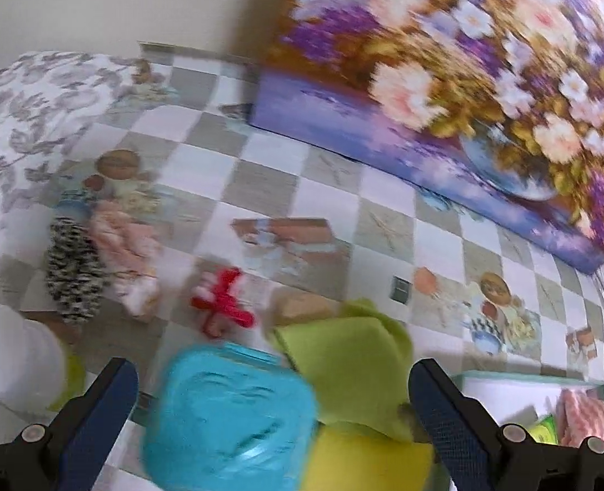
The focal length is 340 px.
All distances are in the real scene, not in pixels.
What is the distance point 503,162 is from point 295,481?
0.388 meters

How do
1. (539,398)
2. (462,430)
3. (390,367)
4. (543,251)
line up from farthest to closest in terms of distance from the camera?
1. (543,251)
2. (539,398)
3. (390,367)
4. (462,430)

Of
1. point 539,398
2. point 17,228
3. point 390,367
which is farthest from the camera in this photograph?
point 539,398

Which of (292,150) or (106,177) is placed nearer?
(106,177)

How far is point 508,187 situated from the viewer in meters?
0.368

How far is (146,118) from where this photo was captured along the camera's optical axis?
34.8 centimetres

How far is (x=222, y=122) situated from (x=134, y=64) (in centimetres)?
19.3

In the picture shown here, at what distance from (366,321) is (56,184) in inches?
12.51

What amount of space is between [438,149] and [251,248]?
239mm

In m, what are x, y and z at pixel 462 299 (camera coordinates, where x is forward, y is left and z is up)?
(0.325, -0.168, -0.053)

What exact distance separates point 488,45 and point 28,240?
0.491m

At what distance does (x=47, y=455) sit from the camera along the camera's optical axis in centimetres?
5.2

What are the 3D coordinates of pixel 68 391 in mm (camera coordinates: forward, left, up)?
(160, 142, -89)

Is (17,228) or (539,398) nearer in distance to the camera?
(17,228)

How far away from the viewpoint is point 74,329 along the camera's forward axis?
218 millimetres

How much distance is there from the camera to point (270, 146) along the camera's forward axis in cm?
36.5

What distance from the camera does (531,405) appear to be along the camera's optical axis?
28.0cm

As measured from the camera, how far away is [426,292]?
317mm

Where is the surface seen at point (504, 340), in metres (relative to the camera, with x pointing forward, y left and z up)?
(0.314, -0.222, -0.098)

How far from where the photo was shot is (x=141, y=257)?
23.0cm

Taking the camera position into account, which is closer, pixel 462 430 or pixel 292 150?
pixel 462 430

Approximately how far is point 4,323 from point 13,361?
21 mm

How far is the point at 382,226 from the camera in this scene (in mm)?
345
